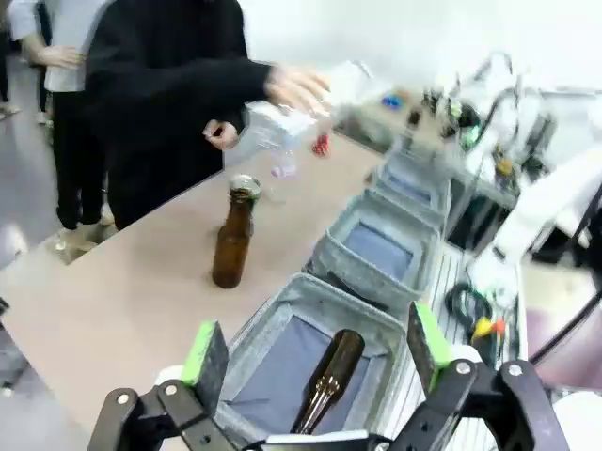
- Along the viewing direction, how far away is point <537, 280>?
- It's about 1.02 m away.
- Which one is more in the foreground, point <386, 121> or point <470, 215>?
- Going with point <386, 121>.
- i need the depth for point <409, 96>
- It's 2.68 m away.
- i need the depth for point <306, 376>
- Depth: 0.50 m.
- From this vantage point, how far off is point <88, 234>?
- Around 1.59 m.
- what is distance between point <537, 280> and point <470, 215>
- That's roughly 1.41 m.
